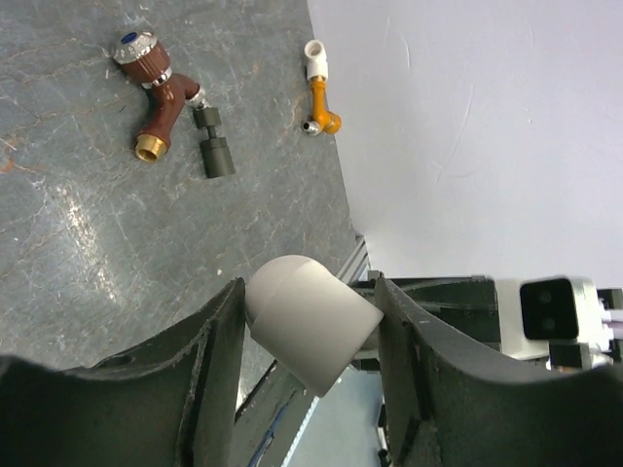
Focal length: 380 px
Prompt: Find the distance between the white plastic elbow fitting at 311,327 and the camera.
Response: Its depth is about 11.4 centimetres.

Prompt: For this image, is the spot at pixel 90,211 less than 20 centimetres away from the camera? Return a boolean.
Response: false

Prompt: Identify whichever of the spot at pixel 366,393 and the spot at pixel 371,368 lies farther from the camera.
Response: It would be the spot at pixel 366,393.

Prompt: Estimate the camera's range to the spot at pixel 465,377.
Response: Its depth is about 6.4 centimetres.

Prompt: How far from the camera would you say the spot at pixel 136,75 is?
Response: It's roughly 31.1 centimetres from the lens.

